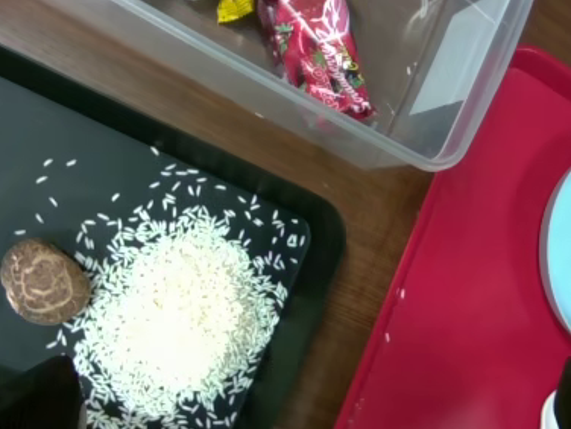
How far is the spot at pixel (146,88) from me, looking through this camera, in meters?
The distance between the lens and the spot at pixel (146,88) is 0.310 meters.
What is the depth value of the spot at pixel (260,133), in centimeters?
The estimated depth of the spot at pixel (260,133) from the camera is 32.6 centimeters.
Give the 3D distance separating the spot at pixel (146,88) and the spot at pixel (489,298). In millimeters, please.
In the real scene, the spot at pixel (146,88) and the spot at pixel (489,298) are separated by 280 millimeters, point to point.
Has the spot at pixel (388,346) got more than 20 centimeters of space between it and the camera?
yes
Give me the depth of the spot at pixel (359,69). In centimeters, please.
The spot at pixel (359,69) appears at a camera distance of 31.0 centimeters.
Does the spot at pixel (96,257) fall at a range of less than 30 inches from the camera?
yes
